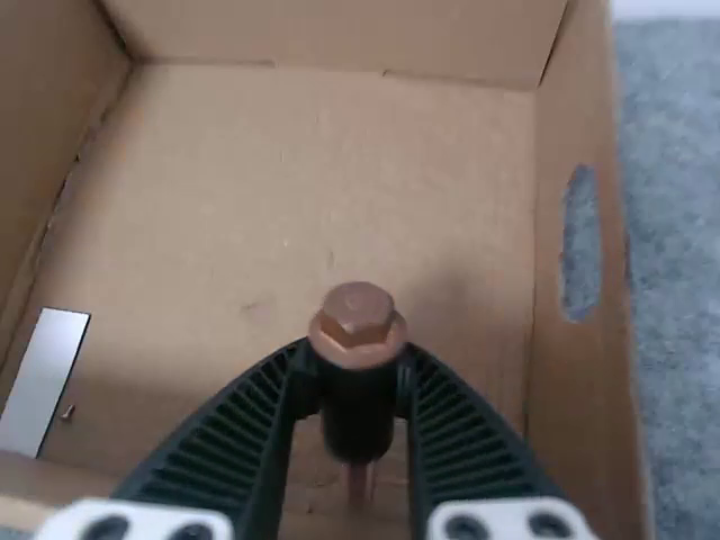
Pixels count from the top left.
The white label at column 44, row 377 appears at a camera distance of 17.8 cm.
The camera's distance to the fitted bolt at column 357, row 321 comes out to 10.9 cm.
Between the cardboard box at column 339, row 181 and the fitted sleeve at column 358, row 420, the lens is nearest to the fitted sleeve.
